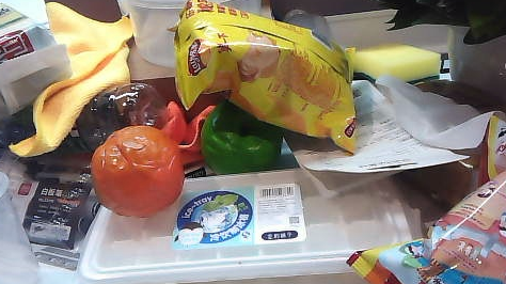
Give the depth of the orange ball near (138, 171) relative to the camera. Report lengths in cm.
36.7 cm
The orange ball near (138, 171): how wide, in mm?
72 mm
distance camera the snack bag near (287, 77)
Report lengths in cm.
39.7 cm
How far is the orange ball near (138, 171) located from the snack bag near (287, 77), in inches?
5.6 in
